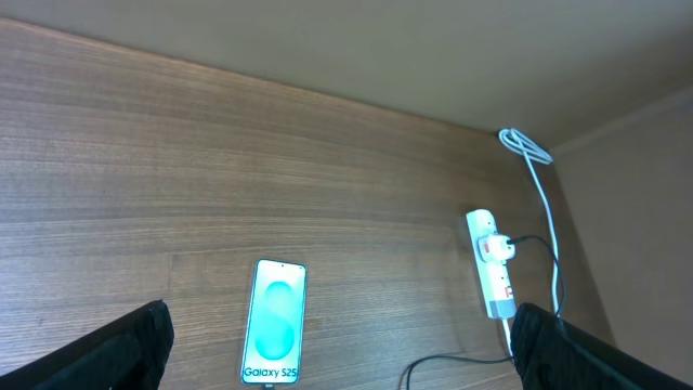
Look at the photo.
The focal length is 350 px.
In the picture, if the phone slid a little to the left, would the sideways gap between the phone and the plug widen?
Yes.
If the true camera distance of the phone were mistakenly recorded as the distance of the plug, would the recorded value for the plug be too high or too low?
Too low.
Which would a vertical shutter slit moving right-to-left across the frame expose last, the plug or the phone?
The phone.
Moving straight at a fixed speed, which of the phone or the plug would take the camera fewer seconds to touch?
The phone.
